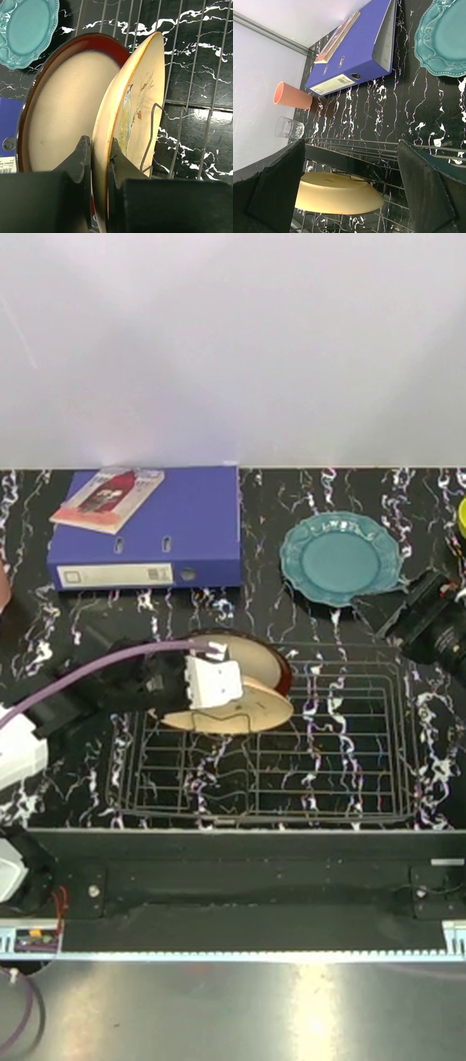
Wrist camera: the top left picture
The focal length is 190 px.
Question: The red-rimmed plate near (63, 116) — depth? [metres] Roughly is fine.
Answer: The red-rimmed plate near (63, 116) sits about 0.18 m away.

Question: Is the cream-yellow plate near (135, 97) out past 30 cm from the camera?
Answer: No

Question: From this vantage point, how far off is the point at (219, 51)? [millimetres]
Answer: The depth is 269 mm.

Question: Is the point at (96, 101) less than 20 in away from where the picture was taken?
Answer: Yes

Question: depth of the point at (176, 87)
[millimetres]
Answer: 286 mm from the camera.

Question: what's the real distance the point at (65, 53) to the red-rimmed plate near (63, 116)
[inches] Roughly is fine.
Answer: Around 2 in, point to point.

